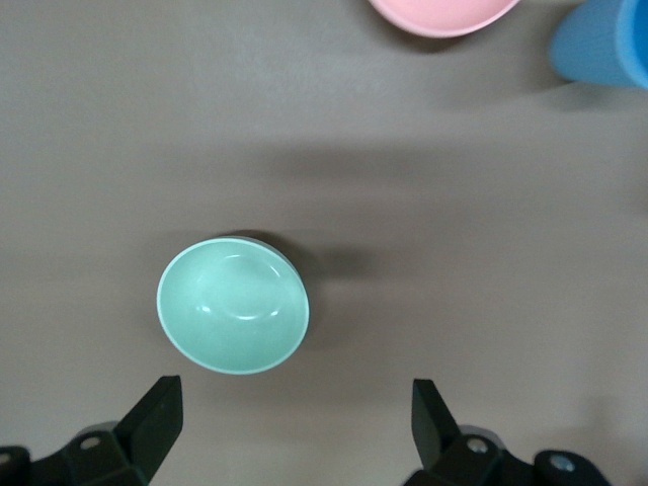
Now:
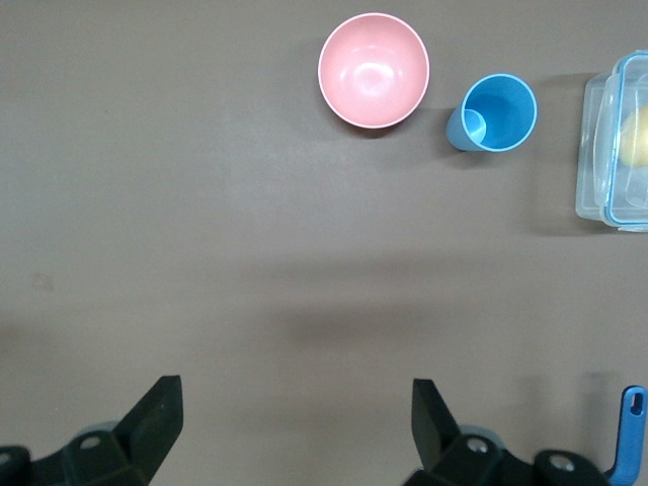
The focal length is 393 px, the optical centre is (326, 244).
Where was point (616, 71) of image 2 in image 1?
out of view
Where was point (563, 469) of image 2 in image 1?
on the gripper
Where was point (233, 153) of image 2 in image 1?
[200, 69]
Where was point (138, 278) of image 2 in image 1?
[71, 255]
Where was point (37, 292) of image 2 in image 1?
out of view
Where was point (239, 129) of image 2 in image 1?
[209, 27]
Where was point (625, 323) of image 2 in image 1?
out of view
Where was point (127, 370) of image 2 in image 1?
[70, 368]
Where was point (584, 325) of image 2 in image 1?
out of view
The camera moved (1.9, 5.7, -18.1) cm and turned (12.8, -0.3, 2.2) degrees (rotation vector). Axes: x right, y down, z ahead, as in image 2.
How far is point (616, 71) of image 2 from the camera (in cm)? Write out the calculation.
Match in image 1: out of view, so can't triangulate
Estimated depth ≈ 45.7 cm
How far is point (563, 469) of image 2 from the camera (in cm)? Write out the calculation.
Match in image 1: it moves with the camera, so can't triangulate
Estimated depth ≈ 9.2 cm
